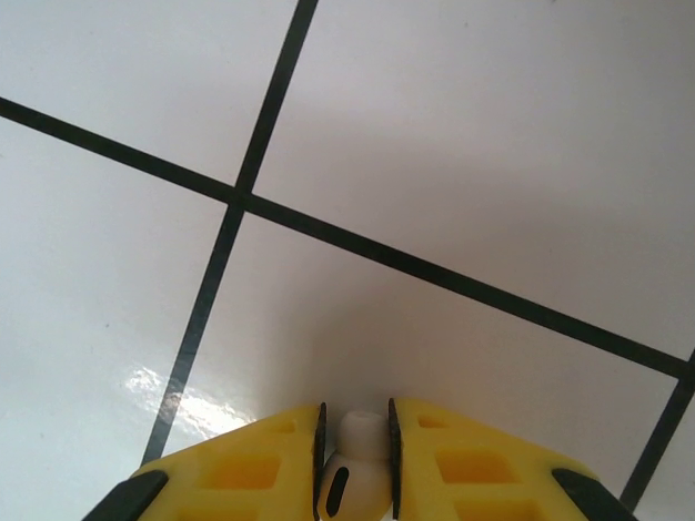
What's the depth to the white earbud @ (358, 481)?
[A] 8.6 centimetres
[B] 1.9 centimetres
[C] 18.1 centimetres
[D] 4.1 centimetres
[A]

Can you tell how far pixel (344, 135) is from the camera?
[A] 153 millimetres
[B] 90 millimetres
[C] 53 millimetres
[B]

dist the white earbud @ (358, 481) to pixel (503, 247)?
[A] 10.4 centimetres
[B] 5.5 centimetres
[B]

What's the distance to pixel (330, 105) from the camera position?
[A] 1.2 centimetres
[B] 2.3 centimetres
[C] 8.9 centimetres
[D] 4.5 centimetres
[C]

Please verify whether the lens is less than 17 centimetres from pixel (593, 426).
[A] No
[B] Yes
[B]

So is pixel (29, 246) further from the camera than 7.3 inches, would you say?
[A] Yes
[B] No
[B]

